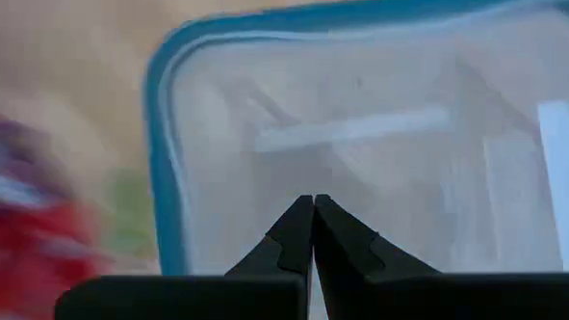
The scene depth at point <426, 172> is 19 cm.
From where the picture was taken, point <441, 99> is about 19 cm away.
In this image, the depth of point <286, 139> is roughly 19 cm.
Looking through the camera, point <222, 114> is about 19 cm away.
From the viewpoint of this photo, point <454, 82> is 19 cm away.
Point <4, 44> appears at a camera distance of 20 cm.
In camera coordinates, point <76, 30> has a depth of 20 cm.
